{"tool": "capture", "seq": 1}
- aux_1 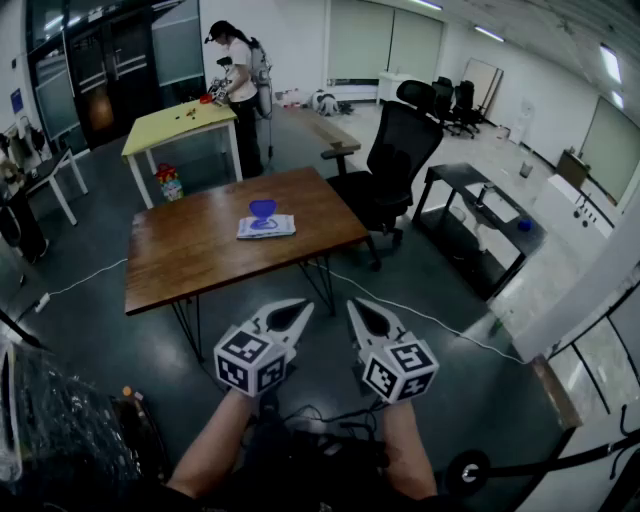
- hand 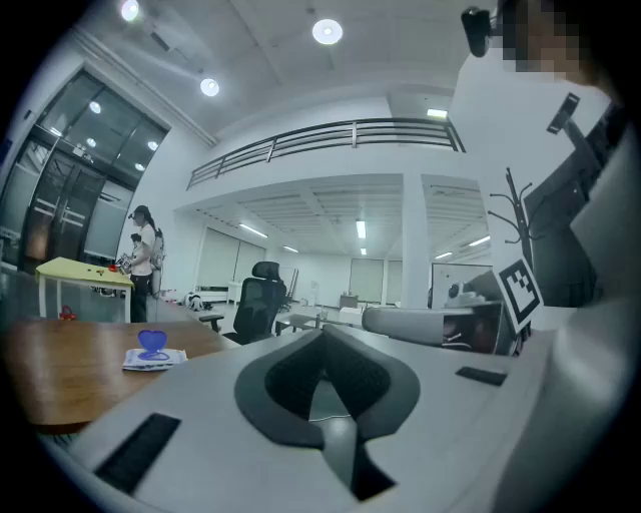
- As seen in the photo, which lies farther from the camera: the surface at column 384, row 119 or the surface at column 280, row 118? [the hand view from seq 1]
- the surface at column 280, row 118
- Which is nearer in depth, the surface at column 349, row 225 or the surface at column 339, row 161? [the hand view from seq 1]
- the surface at column 339, row 161
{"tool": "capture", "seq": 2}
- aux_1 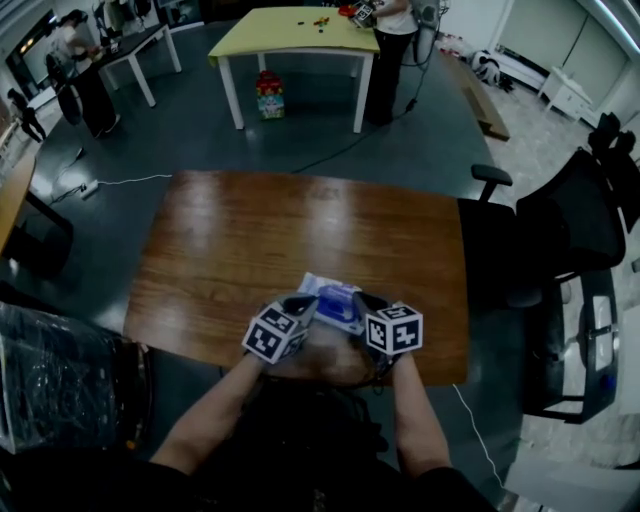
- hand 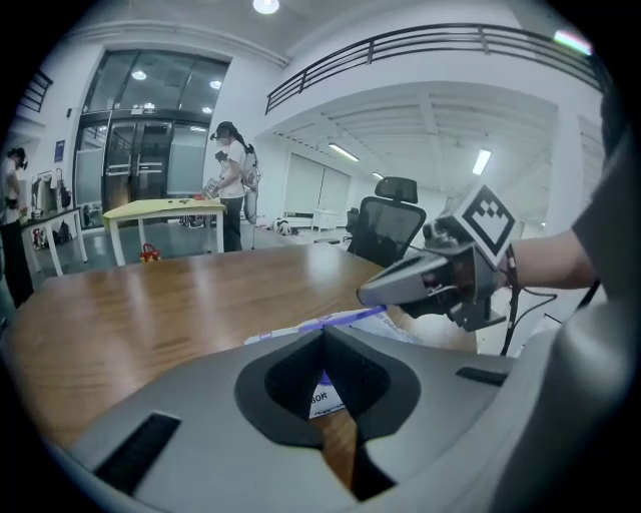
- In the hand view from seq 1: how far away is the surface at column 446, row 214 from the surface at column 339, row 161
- around 244 cm
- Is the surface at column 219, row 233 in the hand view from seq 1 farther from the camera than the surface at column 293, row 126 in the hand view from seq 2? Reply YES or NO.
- YES
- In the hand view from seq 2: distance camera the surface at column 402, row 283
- around 14 cm
